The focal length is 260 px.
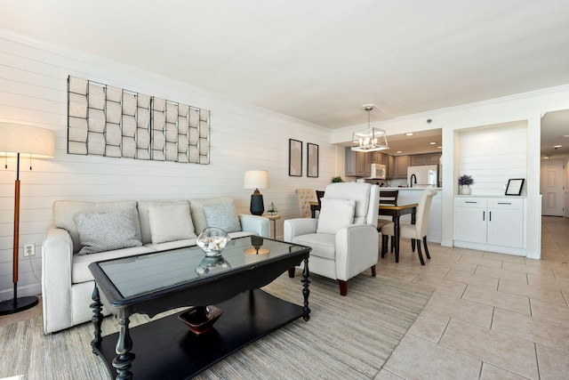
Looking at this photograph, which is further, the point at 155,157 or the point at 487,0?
the point at 155,157

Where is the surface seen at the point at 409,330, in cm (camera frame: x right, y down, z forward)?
(92, 103, 193)

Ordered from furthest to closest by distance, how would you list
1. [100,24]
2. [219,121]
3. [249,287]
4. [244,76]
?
[219,121], [244,76], [100,24], [249,287]

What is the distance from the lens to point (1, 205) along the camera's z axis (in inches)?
94.9

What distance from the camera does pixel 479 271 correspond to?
3.26 m

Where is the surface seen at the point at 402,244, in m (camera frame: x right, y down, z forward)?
(2.17, 1.00, 4.83)

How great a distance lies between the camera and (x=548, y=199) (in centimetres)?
951

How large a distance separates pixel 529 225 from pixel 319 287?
3.52 metres

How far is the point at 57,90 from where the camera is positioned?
267cm

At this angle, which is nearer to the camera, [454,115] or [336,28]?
[336,28]

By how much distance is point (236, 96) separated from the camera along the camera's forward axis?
406 centimetres

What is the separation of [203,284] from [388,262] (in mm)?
3021

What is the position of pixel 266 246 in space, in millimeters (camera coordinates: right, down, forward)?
(-154, 481, 2215)

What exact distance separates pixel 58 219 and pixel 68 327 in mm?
991

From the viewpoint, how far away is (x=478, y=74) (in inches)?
127

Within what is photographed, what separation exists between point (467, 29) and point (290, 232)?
101 inches

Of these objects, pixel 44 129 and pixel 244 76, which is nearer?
pixel 44 129

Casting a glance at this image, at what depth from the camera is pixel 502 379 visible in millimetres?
1425

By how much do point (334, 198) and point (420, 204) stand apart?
125 cm

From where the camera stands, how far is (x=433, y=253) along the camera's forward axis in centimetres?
417

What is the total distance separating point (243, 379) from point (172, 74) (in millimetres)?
3319

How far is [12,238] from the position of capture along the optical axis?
246cm

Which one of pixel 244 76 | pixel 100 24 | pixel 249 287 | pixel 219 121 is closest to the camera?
pixel 249 287
